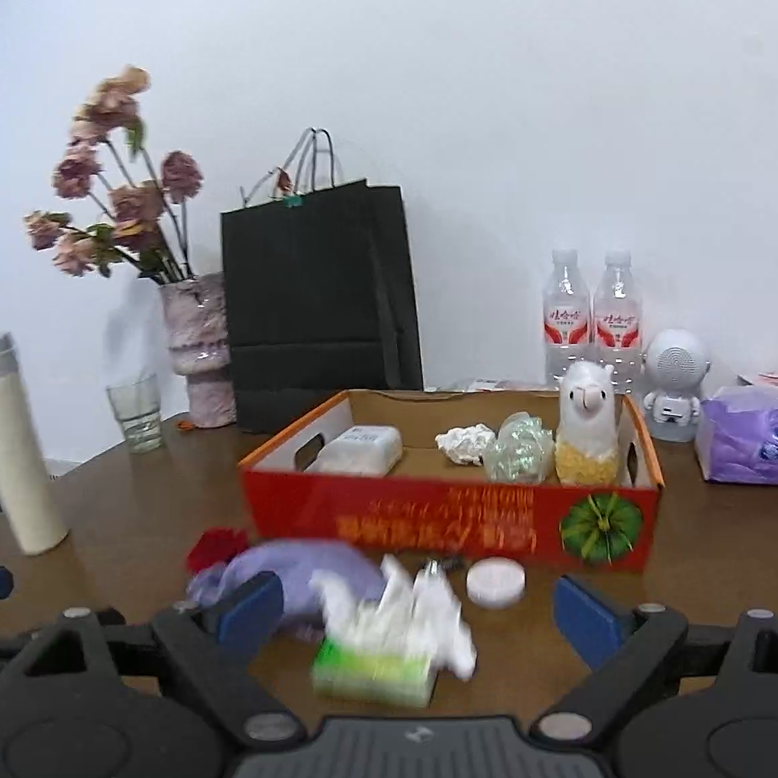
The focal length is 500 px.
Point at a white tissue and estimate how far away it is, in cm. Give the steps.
Location: (413, 618)
Opposite edges: (311, 586), (469, 628)
Size in pixels = √((469 − 311)² + (628 − 586)²) = 163 px
Real size ≈ 8.9 cm
Depth = focal length × real size / size in pixels = 500 × 8.9 / 163 = 27.3 cm
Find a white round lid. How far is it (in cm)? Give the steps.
Location: (495, 582)
Opposite edges: (466, 582), (524, 582)
Size in pixels = 524 − 466 = 58 px
Real size ≈ 3.9 cm
Depth = focal length × real size / size in pixels = 500 × 3.9 / 58 = 33.6 cm
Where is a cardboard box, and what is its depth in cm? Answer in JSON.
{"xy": [436, 506], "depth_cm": 35.0}
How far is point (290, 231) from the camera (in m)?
0.57
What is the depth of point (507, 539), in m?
0.35
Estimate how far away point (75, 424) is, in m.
1.05
